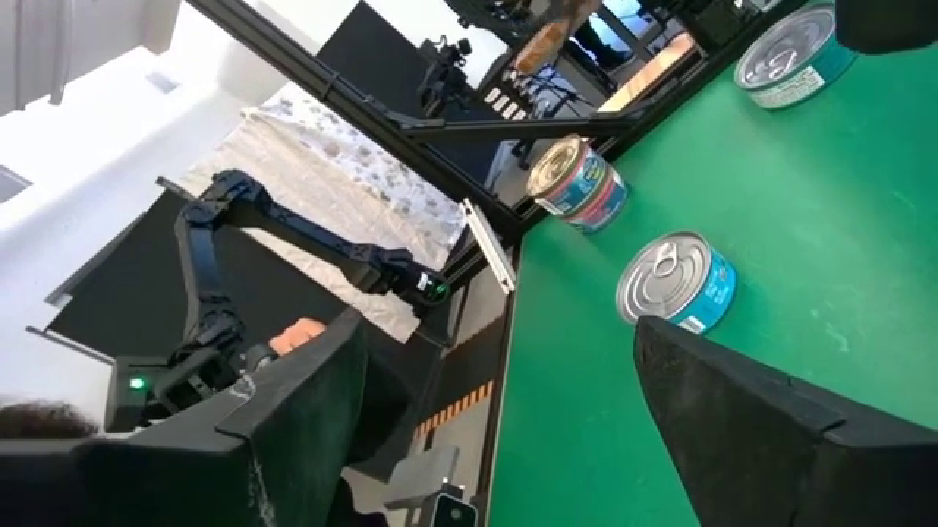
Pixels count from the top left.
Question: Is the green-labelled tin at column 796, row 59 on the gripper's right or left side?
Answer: right

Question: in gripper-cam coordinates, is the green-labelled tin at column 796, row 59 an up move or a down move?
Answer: up

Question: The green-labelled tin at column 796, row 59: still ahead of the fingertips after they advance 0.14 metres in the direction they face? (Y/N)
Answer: Y

